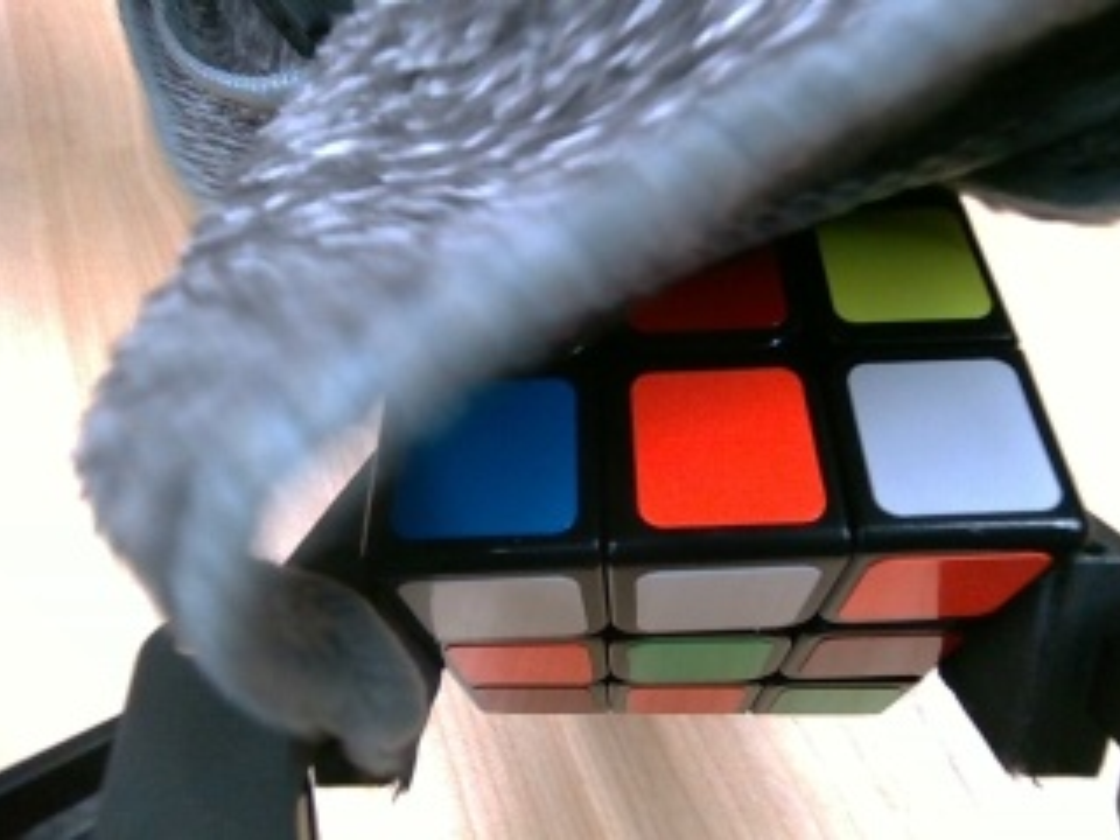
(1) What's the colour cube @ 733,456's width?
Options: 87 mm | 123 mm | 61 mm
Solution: 61 mm
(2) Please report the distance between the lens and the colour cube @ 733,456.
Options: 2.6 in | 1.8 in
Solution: 2.6 in
